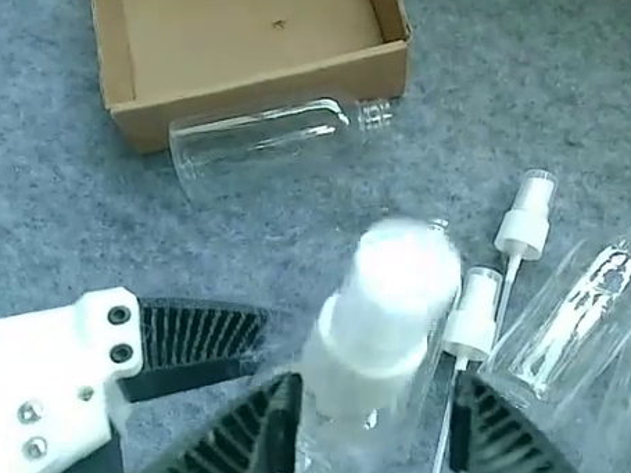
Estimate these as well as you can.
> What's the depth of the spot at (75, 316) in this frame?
About 0.153 metres from the camera.
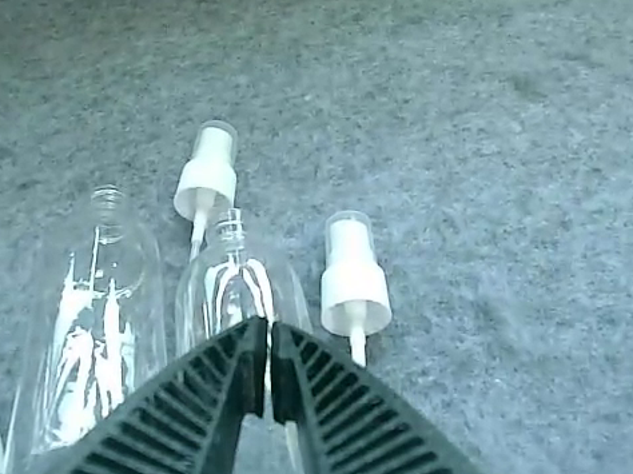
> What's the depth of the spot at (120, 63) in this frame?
About 0.312 metres from the camera.
